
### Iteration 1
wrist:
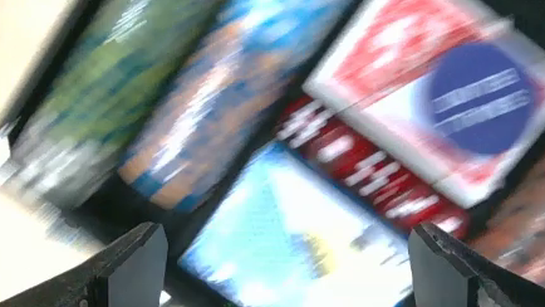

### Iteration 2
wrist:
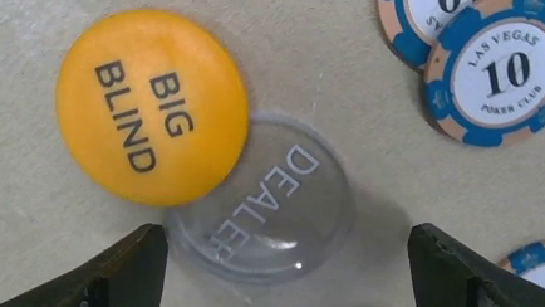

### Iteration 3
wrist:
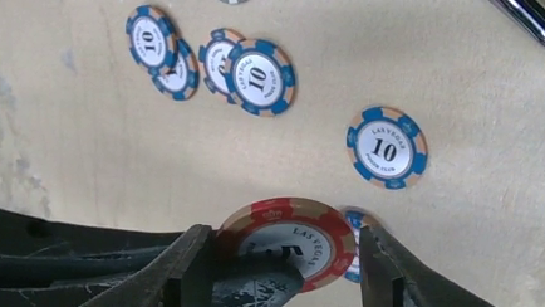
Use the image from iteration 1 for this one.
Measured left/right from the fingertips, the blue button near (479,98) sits 7.7 centimetres right.
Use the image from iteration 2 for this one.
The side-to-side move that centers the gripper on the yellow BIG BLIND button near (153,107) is 3.2 centimetres left.
